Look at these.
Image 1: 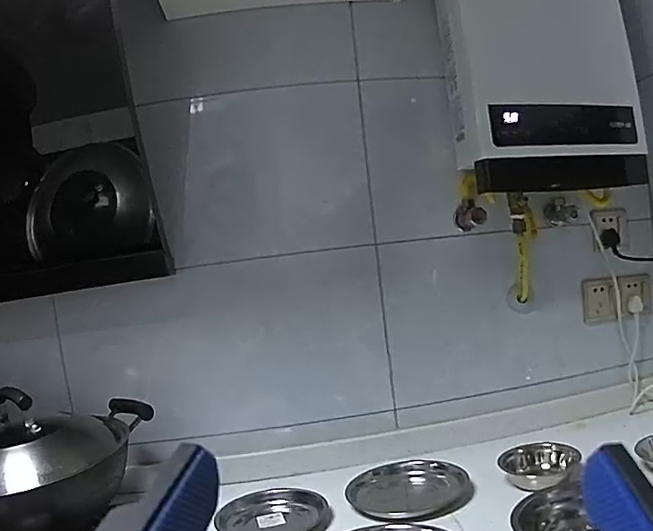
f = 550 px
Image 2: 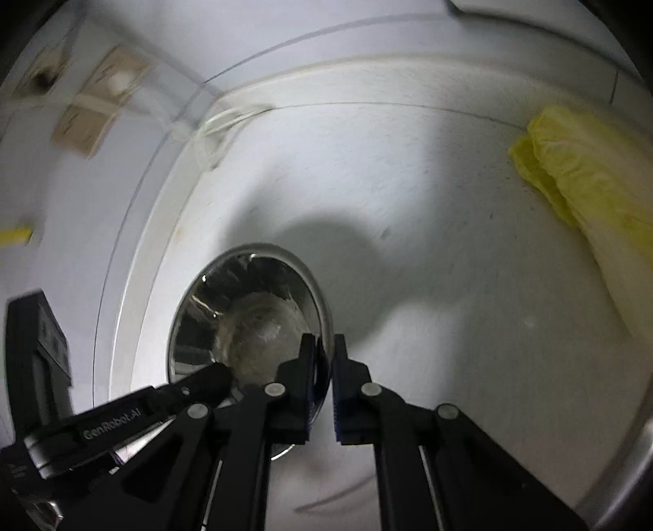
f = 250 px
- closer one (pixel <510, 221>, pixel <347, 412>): pixel <347, 412>
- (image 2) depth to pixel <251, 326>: 18.6 centimetres
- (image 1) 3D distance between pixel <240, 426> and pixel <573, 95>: 78.9 centimetres
